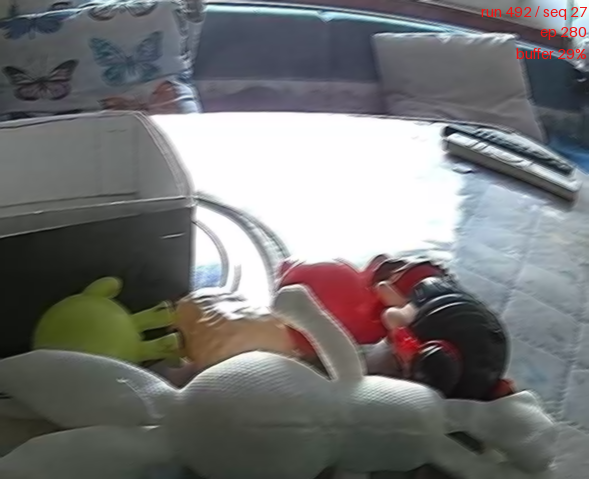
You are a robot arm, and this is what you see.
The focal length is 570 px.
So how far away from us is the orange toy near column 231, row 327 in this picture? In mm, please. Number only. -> 233
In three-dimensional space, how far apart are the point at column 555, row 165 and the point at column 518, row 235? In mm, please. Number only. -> 219
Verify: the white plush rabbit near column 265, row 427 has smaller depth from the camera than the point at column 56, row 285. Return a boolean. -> true
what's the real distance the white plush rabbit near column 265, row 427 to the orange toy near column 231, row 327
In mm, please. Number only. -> 58
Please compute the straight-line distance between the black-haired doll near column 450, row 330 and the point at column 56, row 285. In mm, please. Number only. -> 180
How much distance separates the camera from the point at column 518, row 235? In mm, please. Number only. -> 456
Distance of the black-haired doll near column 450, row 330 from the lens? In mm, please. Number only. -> 234
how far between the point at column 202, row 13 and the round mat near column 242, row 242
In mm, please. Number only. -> 1508
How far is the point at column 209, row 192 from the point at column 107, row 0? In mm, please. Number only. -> 1492
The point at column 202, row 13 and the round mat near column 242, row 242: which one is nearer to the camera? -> round mat near column 242, row 242
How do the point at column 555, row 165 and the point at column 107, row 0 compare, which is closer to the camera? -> point at column 555, row 165
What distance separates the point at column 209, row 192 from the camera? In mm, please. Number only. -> 456
